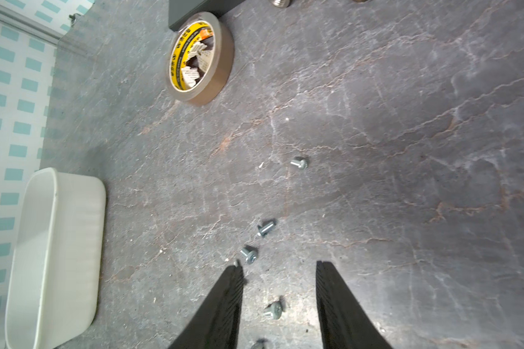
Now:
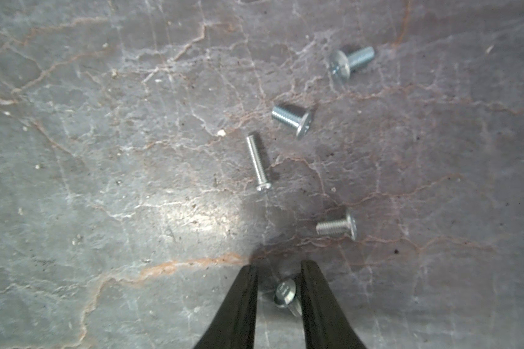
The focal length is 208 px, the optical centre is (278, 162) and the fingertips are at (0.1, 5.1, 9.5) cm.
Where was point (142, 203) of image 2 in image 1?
[201, 293]
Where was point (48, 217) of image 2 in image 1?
[171, 299]
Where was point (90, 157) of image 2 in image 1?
[185, 271]
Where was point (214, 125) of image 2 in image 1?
[224, 256]
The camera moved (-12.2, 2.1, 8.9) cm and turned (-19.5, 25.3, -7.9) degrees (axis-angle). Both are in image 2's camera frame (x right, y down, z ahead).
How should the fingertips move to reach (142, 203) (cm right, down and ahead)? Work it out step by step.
Same point in image 1: (201, 293)
Lens distortion: small
Corrected for the turn = (201, 293) rotated by (19.5, -25.3, 7.9) degrees = (74, 214)
Parallax in x = 74 - 142 = -68 px
Pixels from centre = 74 - 278 = -204 px
Depth = (focal length * move right - pixels from centre * move ahead) / parallax = (208 * (-12.2) - (-204) * 8.9) / (-68) = (-2537.6 - (-1815.6)) / (-68) = -722 / (-68) = 10.6 cm
Right of the camera = (x - centre x) * depth / focal length = (142 - 278) * 10.6 / 208 = -6.9 cm
Down from the camera = (y - centre y) * depth / focal length = (203 - 162) * 10.6 / 208 = 2.1 cm
Offset = (right, down, depth) - fingertips = (-6.9, 2.1, 10.6) - (0.1, 5.1, 9.5) = (-7.0, -3.0, 1.1) cm
Is that point where the fingertips would close? no
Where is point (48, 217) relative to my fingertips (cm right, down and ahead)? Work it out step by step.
Same point in image 1: (171, 299)
Lens distortion: small, but non-square pixels can throw off triangulation
Estimated depth ≈ 10.4 cm
Right of the camera ≈ -11.6 cm
Down from the camera ≈ 2.6 cm
Offset = (right, down, depth) - fingertips = (-11.6, 2.6, 10.4) - (0.1, 5.1, 9.5) = (-11.7, -2.5, 0.9) cm
Is that point where the fingertips would close? no
